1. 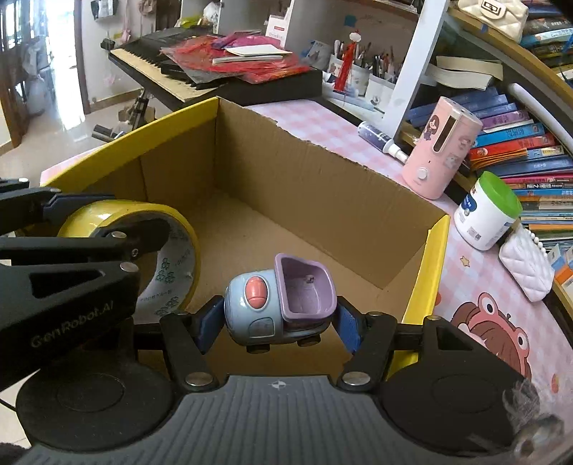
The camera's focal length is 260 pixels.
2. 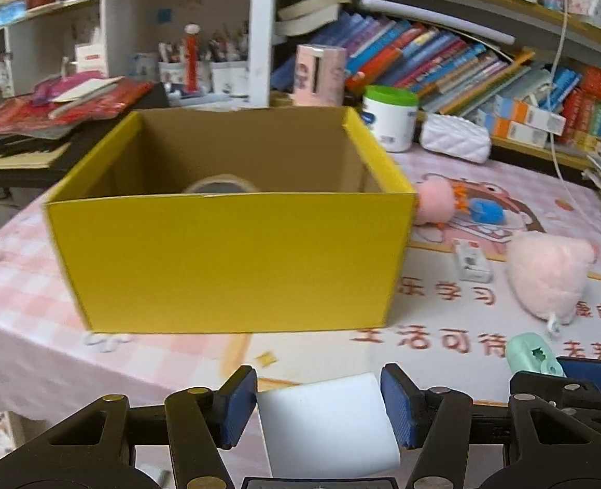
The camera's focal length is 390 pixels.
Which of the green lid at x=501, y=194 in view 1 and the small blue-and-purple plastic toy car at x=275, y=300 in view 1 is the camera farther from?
The green lid is further away.
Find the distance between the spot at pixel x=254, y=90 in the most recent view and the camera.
The spot at pixel x=254, y=90 in the most recent view sits about 70.8 cm away.
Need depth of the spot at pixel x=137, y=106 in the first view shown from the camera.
About 109.3 cm.
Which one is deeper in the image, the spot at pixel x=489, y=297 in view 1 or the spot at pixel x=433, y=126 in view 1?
The spot at pixel x=433, y=126 in view 1 is further away.
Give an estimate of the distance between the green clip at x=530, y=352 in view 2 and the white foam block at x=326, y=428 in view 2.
12.5 cm
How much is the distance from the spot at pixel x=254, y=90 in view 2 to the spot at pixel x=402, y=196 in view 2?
~57.0 cm
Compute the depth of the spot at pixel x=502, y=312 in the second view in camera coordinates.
Roughly 32.1 cm from the viewpoint.
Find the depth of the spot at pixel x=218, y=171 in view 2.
Close to 43.1 cm.
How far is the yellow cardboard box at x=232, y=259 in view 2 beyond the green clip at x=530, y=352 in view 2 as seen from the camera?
About 7.0 cm further away.
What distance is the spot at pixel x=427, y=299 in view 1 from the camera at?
Close to 12.6 cm.
